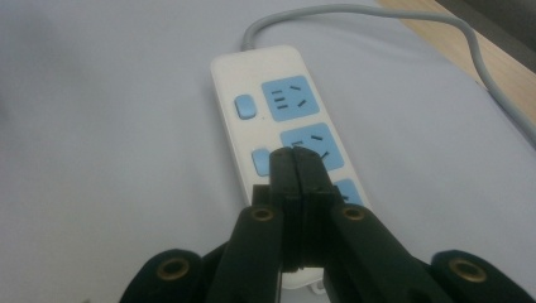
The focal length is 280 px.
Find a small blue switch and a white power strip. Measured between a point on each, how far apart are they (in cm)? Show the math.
Small blue switch: pixel (244, 104), depth: about 18.8 cm
White power strip: pixel (274, 114), depth: about 18.8 cm
Difference across the image: about 2.2 cm
Depth difference = 18.8 - 18.8 = 0.0 cm
Straight-line distance = sqrt(difference across the image^2 + depth difference^2) = sqrt(2.2^2 + 0.0^2) = 2.2 cm
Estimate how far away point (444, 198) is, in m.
0.206
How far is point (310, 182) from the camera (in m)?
0.087
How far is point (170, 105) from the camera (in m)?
0.219
